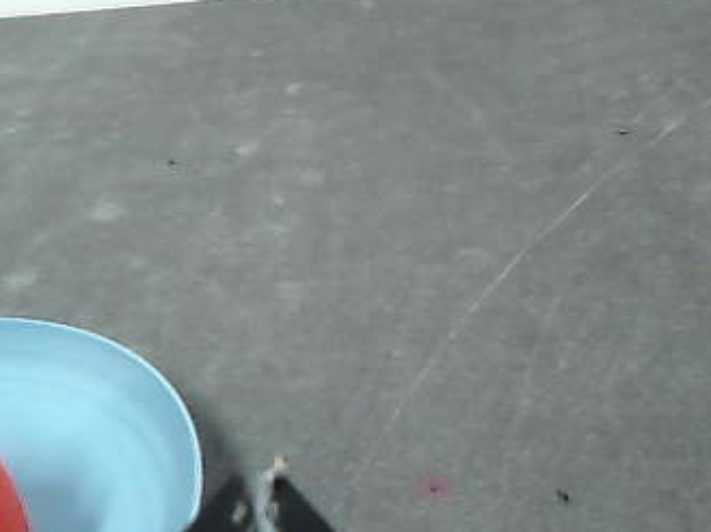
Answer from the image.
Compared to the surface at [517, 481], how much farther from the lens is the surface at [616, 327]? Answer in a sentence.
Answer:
The camera's distance to the surface at [616, 327] is greater than its distance to the surface at [517, 481] by 6.2 centimeters.
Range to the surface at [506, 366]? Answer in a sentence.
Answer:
The camera's distance to the surface at [506, 366] comes out to 34.4 centimeters.
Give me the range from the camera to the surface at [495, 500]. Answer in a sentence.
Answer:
In camera coordinates, the surface at [495, 500] has a depth of 29.1 centimeters.
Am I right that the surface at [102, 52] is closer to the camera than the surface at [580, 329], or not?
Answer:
no
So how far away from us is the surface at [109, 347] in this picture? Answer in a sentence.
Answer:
The surface at [109, 347] has a depth from the camera of 32.8 centimeters.
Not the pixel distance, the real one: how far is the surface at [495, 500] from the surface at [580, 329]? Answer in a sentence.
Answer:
As the crow flies, the surface at [495, 500] to the surface at [580, 329] is 9.1 centimeters.
